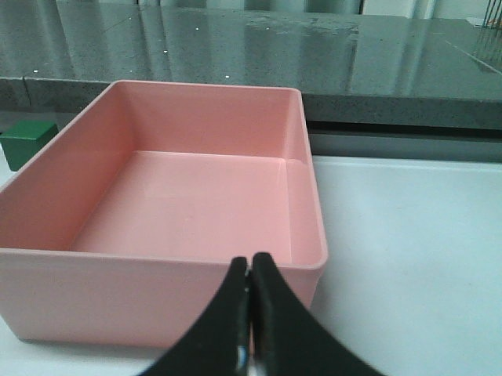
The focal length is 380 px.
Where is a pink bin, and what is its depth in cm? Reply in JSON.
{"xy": [169, 180], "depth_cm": 47.9}
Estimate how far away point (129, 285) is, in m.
0.250
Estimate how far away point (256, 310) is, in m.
0.091
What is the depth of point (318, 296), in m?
0.335
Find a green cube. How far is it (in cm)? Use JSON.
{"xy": [27, 137], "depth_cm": 47.8}
